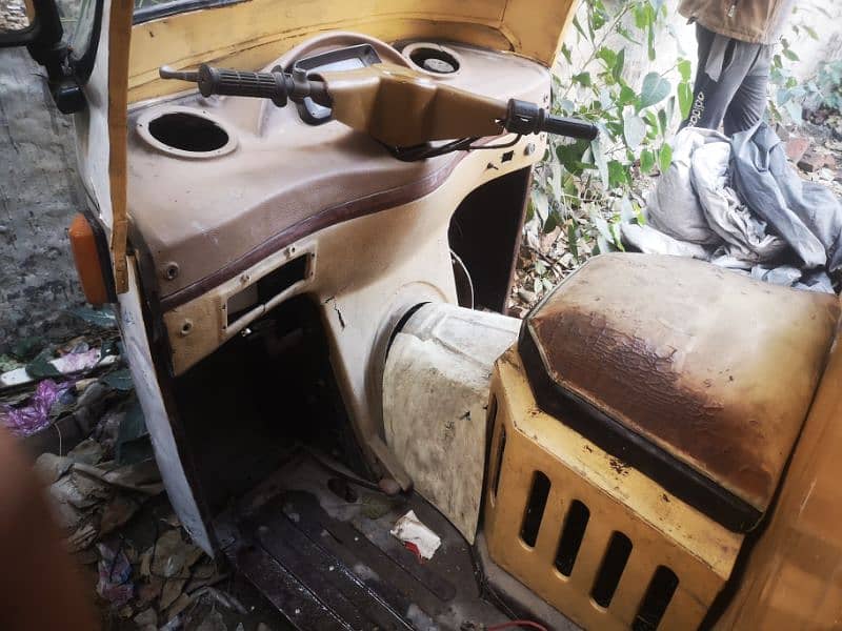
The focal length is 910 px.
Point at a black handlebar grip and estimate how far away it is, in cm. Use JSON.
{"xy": [544, 122], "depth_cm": 123.0}
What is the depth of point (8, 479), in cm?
66.0
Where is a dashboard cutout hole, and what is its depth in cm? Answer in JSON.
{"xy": [185, 133], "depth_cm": 123.1}
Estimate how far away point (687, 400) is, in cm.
98.1
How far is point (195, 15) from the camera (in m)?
1.23
